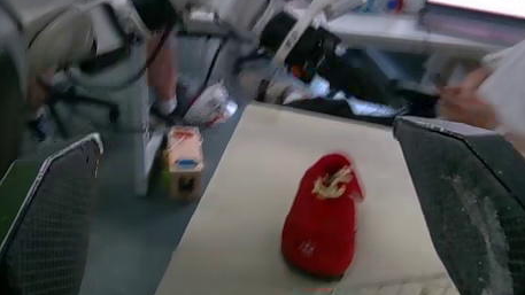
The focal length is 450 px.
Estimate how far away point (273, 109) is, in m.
0.749
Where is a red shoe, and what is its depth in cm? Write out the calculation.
Location: (317, 240)
Endpoints: (291, 208), (355, 221)
Size in pixels = √((355 − 291)² + (221 − 208)²) = 65 px
Real size ≈ 6.6 cm
Depth = focal length × real size ÷ size in pixels = 450 × 6.6 ÷ 65 = 45.7 cm
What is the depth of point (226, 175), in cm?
57.5
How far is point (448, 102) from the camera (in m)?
1.006
